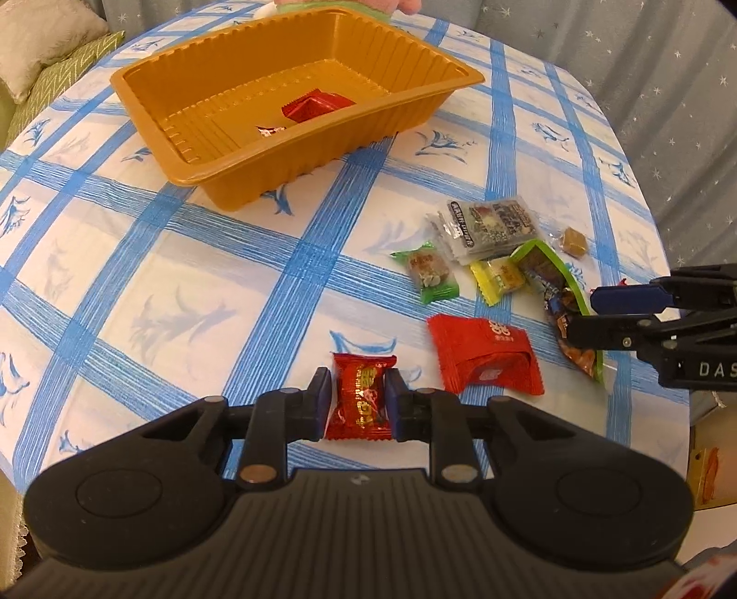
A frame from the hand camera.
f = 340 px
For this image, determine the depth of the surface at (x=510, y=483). The camera is 5.4 centimetres from the surface at (x=510, y=483).
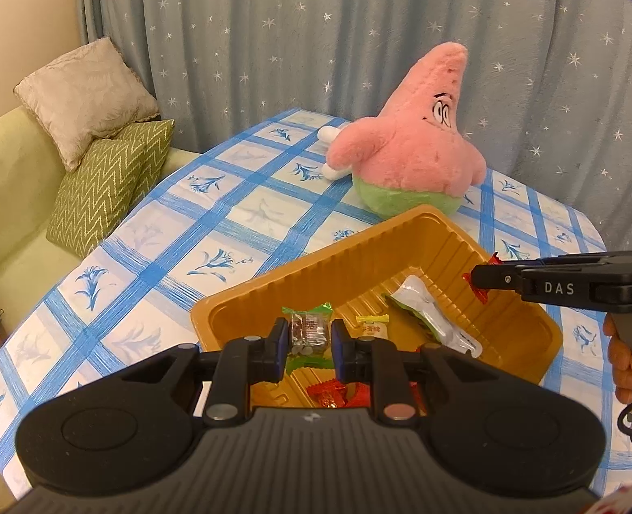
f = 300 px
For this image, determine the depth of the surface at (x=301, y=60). The camera is 63.0 centimetres from the surface at (x=301, y=60).
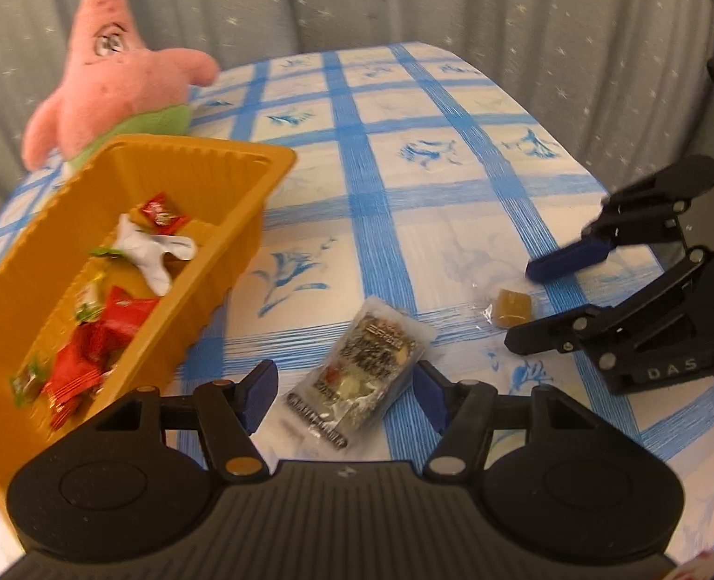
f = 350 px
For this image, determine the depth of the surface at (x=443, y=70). The camera is 41.6 centimetres from the surface at (x=443, y=70).
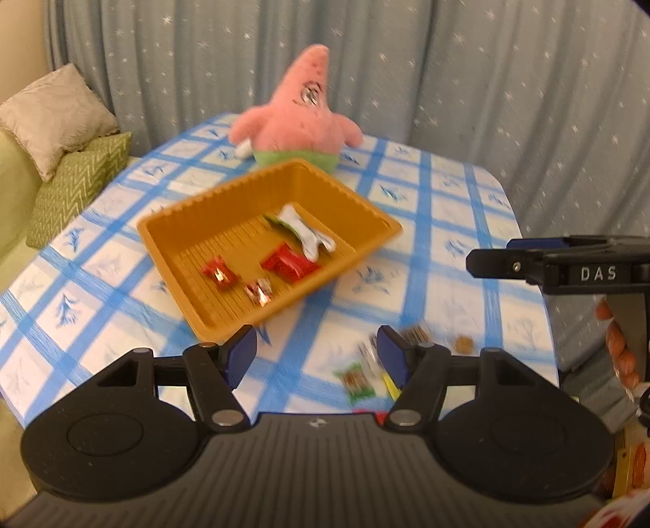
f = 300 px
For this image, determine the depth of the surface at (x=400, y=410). The camera is 6.2 centimetres from the surface at (x=400, y=410).
